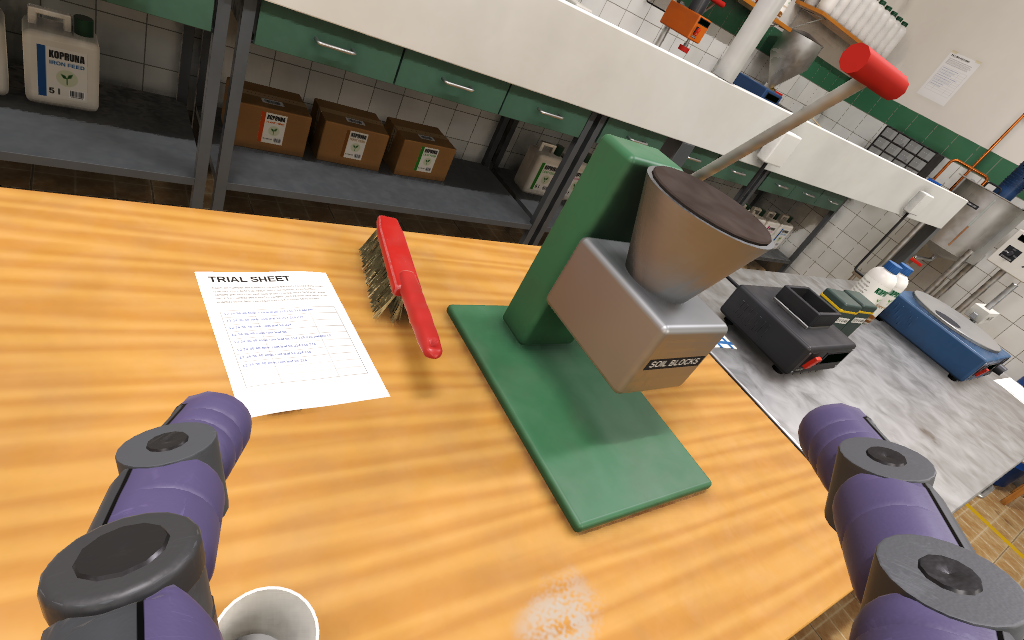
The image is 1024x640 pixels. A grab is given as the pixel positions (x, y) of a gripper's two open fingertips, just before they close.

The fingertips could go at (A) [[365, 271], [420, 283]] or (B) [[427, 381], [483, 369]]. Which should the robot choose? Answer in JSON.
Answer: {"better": "A", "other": "slips"}

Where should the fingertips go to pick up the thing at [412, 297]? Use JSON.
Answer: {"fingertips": [[370, 289], [426, 288]]}

